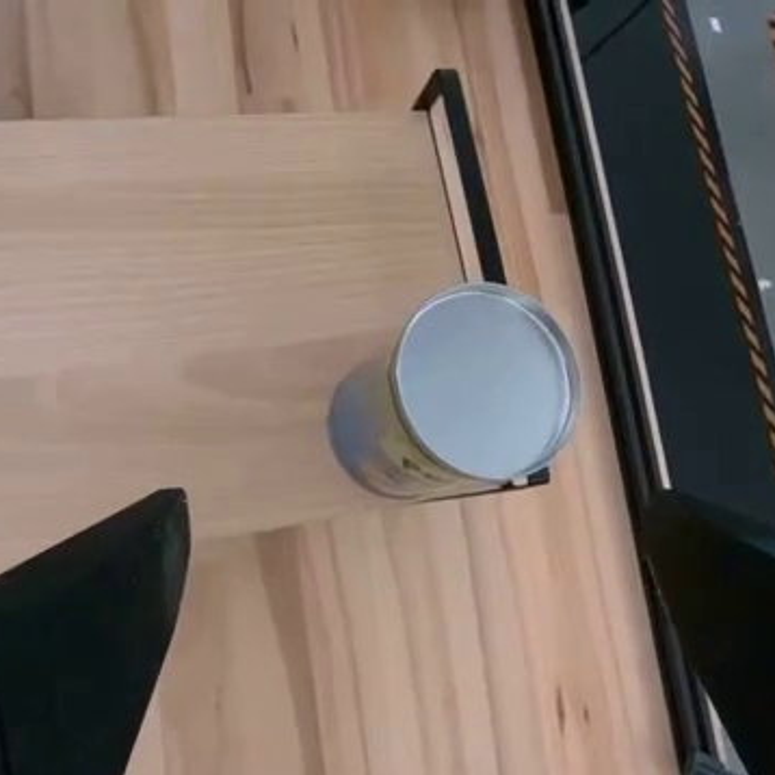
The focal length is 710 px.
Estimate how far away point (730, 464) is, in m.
1.55
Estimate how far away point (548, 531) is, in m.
0.50
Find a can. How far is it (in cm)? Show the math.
Position in the image: (451, 412)
Opposite edges: (399, 339), (523, 475)
Size in pixels = sqrt((523 - 399)^2 + (475 - 339)^2) = 184 px
Actual size ≈ 6.1 cm
Distance = focal length * actual size / size in pixels = 710 * 6.1 / 184 = 23.5 cm
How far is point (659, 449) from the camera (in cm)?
52.6
